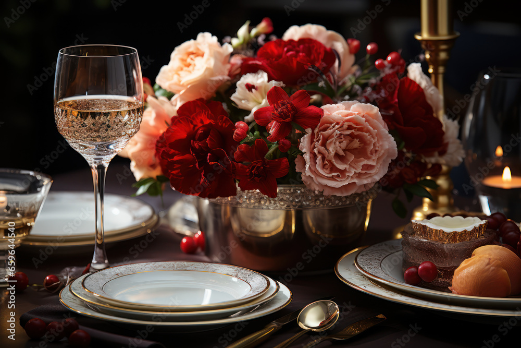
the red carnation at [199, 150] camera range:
34.3 in
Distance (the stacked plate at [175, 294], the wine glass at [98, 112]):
8.4 in
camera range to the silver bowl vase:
35.9 in
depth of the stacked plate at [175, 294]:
32.7 in
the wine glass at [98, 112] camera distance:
34.4 in
